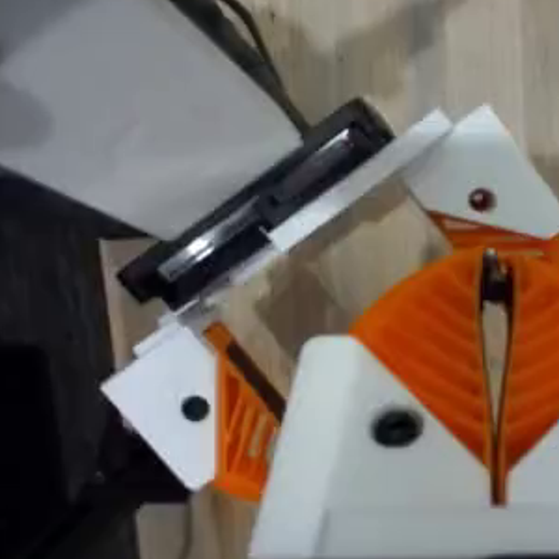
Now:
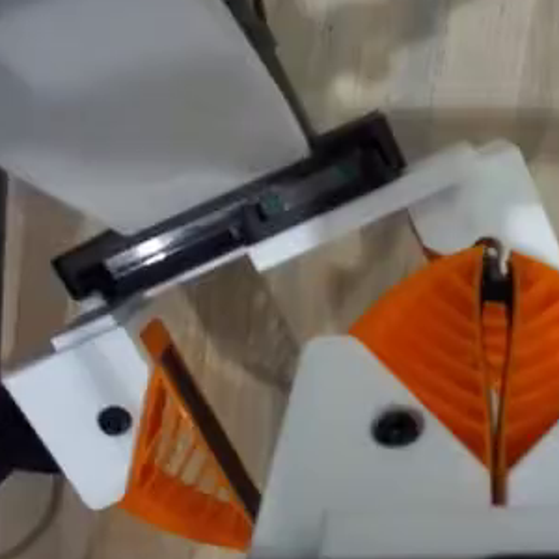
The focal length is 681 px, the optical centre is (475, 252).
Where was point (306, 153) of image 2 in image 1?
[300, 142]
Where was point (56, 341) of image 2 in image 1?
[137, 348]
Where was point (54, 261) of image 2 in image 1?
[118, 275]
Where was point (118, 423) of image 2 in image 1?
[199, 411]
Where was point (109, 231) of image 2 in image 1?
[158, 242]
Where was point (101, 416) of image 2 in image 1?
[185, 406]
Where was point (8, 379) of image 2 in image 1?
[105, 385]
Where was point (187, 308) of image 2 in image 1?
[267, 335]
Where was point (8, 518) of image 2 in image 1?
[153, 550]
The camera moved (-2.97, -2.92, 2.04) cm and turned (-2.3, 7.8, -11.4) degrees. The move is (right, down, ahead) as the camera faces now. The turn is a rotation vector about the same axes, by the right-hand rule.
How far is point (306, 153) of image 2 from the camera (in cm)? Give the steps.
Match in image 1: (300, 142)
Lens distortion: small
With the camera's turn undone = (300, 142) rotated by (2.3, -7.8, 11.4) degrees = (225, 65)
Parallax in y = 65 - 153 = -88 px
Pixels from centre = 65 - 252 = -187 px
Depth = (focal length * move down - pixels from centre * move ahead) / parallax = (681 * (-2.92) - (-187) * 2.04) / (-88) = (-1988.52 - (-381.48)) / (-88) = -1607.04 / (-88) = 18.3 cm
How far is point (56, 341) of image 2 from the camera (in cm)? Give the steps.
Match in image 1: (137, 348)
Lens distortion: small
With the camera's turn undone = (137, 348) rotated by (2.3, -7.8, 11.4) degrees = (3, 243)
Parallax in y = 243 - 341 = -98 px
Pixels from centre = 243 - 252 = -9 px
Depth = (focal length * move down - pixels from centre * move ahead) / parallax = (681 * (-2.92) - (-9) * 2.04) / (-98) = (-1988.52 - (-18.36)) / (-98) = -1970.16 / (-98) = 20.1 cm
